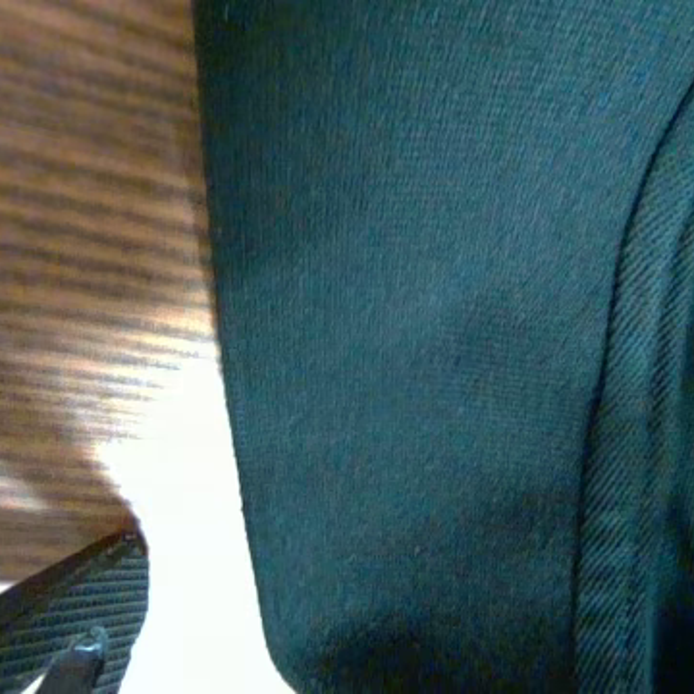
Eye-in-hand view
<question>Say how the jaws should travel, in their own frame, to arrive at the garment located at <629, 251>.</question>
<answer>right: 2.8 cm, then up: 4.6 cm, then forward: 1.3 cm</answer>
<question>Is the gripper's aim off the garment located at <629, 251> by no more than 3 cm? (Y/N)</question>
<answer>N</answer>
